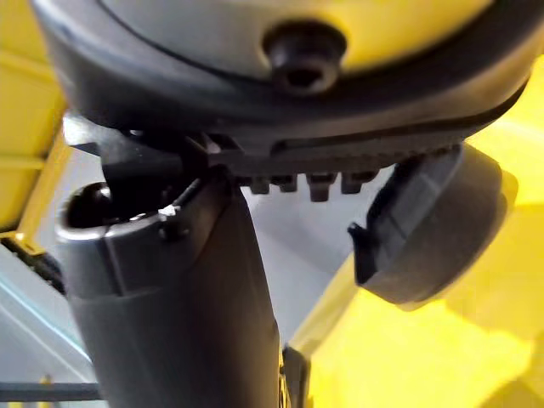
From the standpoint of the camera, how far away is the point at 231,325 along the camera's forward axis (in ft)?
0.223

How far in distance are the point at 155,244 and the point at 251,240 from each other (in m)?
0.033

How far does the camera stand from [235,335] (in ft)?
0.227

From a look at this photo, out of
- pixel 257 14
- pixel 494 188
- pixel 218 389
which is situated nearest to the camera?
pixel 257 14

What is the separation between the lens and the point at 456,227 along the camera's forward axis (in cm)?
14.2

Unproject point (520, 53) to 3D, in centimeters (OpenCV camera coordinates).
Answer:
(4.8, -3.0, 4.9)

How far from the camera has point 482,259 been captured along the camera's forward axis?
0.147 metres

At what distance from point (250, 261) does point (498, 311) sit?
0.134 m

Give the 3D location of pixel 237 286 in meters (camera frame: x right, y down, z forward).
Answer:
(-0.011, 0.022, 0.072)

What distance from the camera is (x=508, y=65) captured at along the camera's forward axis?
5.1cm

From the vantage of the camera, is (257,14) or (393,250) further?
(393,250)

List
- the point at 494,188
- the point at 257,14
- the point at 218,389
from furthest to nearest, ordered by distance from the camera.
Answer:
1. the point at 494,188
2. the point at 218,389
3. the point at 257,14

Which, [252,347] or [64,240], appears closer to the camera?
[64,240]

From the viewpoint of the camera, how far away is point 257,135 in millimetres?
60

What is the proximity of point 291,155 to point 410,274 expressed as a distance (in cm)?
13.3

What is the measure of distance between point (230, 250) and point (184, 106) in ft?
0.124

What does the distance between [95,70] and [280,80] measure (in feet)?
0.120

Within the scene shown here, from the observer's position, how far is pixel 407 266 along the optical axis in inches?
6.25

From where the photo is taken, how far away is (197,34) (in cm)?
4.6

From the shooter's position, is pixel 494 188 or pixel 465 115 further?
pixel 494 188

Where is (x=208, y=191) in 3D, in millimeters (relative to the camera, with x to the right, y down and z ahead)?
(-17, -4, 63)

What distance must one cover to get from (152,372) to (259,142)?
2.35 inches

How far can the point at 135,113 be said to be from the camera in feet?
0.187
